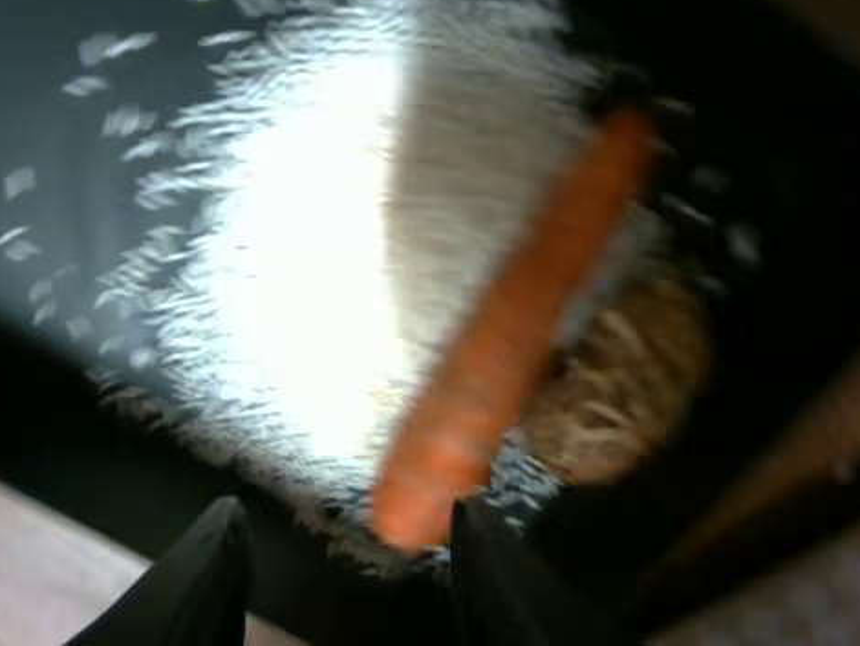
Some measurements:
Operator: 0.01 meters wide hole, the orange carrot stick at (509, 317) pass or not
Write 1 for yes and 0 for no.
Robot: 0
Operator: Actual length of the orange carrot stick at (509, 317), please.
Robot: 0.140 meters
